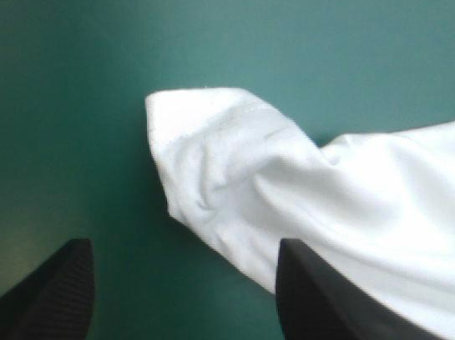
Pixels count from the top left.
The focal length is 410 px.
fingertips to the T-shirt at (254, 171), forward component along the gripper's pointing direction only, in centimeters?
6.2
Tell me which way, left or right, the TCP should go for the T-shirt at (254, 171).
right
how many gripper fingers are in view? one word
Two
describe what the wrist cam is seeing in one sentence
A crumpled piece of white fabric lies on a dark green surface, with dark gripper tips showing at the bottom edge.
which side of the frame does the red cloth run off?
The cloth is white, not red, and it runs off the right side.
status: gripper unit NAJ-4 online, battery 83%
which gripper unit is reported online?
Unit NAJ-4
